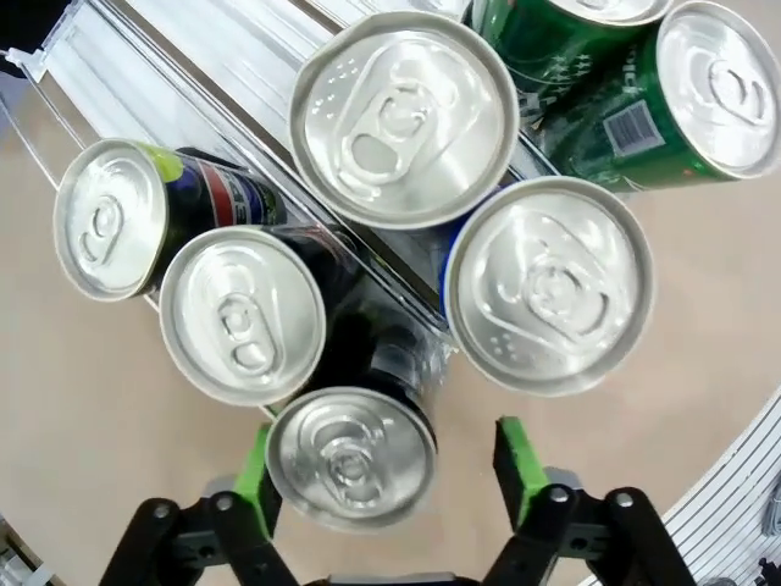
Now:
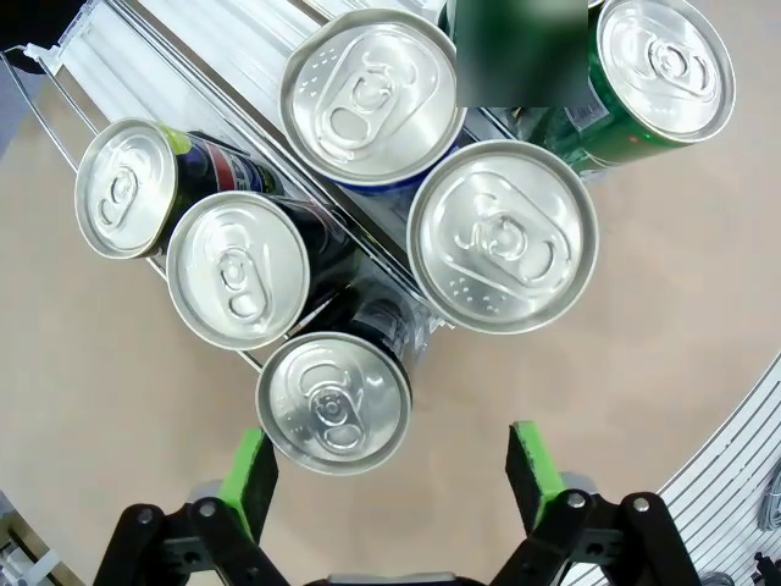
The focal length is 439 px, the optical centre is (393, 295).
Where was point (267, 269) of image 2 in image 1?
[276, 316]
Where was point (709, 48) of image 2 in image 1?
[766, 73]
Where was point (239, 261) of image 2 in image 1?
[244, 308]
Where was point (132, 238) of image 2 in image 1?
[120, 277]
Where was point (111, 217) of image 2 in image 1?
[95, 253]
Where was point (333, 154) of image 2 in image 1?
[355, 189]
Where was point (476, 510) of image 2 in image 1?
[488, 535]
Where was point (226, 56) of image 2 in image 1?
[220, 61]
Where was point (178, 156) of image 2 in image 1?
[168, 184]
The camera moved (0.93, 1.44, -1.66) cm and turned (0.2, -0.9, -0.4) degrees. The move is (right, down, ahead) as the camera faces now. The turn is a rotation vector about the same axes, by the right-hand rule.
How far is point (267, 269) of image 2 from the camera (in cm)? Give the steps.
In image 1: (276, 316)
Lens distortion: small
With the camera's turn undone = (276, 316) rotated by (-0.2, 0.9, 0.4) degrees = (283, 317)
Disparity in y = 317 - 269 = 48 px
Pixels from centre = 317 - 295 = 22 px
Depth = (focal length * move down - pixels from centre * move ahead) / disparity = (439 * 1.44 - 22 * (-1.66)) / 48 = (632.16 - (-36.52)) / 48 = 668.68 / 48 = 13.9 cm
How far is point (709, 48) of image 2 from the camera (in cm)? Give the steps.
In image 1: (766, 73)
Lens distortion: too large to triangulate
Depth by eye ≈ 9.8 cm
